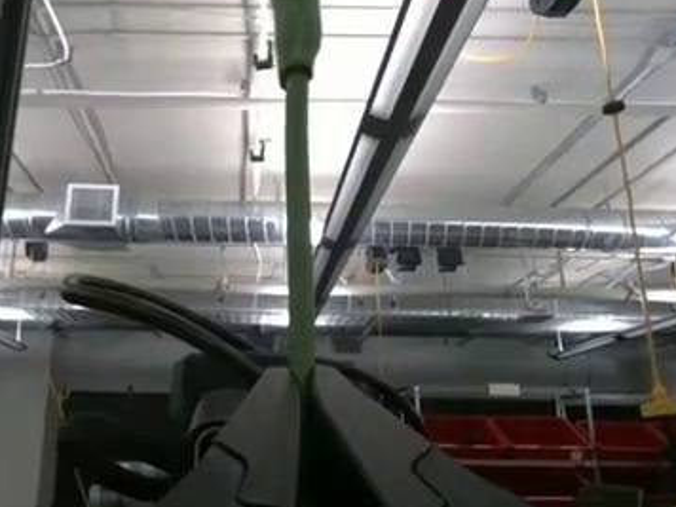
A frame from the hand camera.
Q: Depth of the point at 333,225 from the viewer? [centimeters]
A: 294.4 centimeters
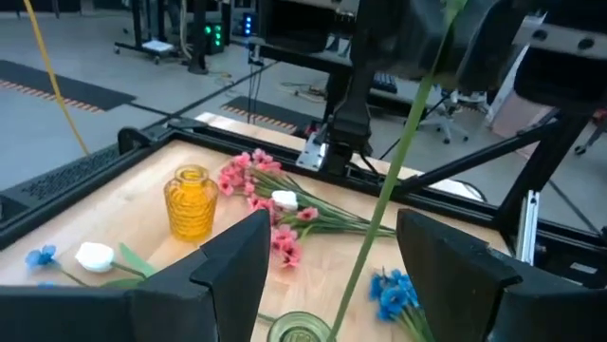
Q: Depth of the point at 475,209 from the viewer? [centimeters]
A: 66.9 centimeters
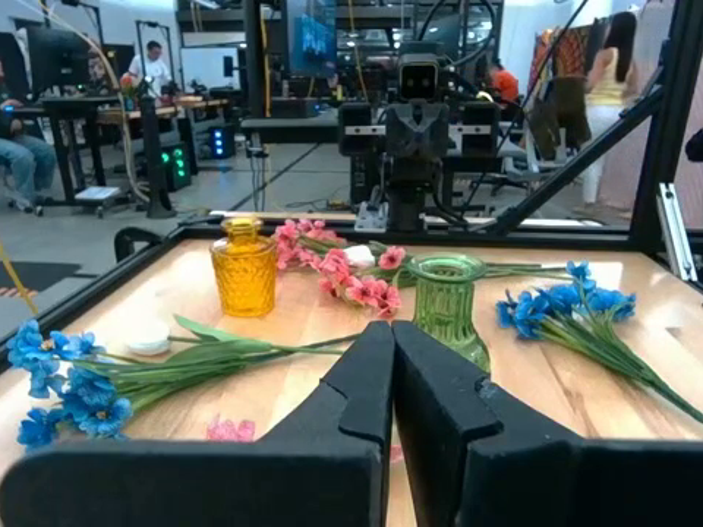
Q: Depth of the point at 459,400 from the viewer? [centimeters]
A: 6.9 centimeters
